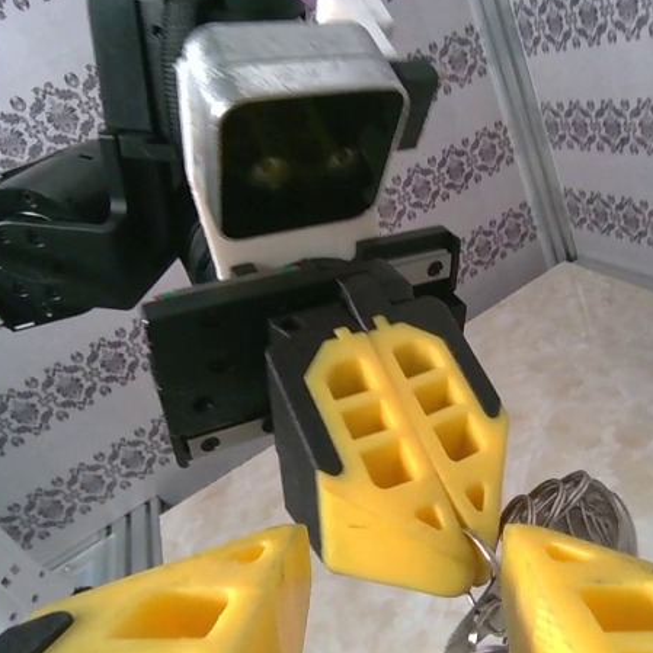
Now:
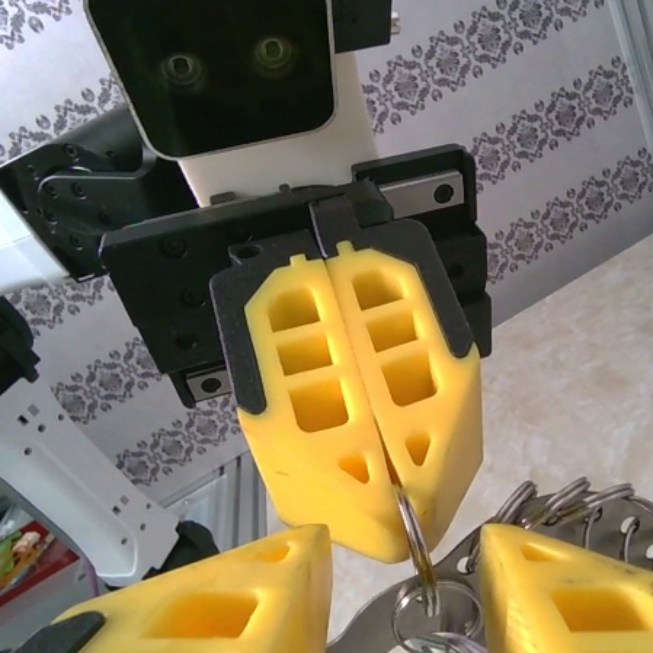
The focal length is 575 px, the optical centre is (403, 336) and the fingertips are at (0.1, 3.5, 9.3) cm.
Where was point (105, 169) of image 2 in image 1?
[66, 218]
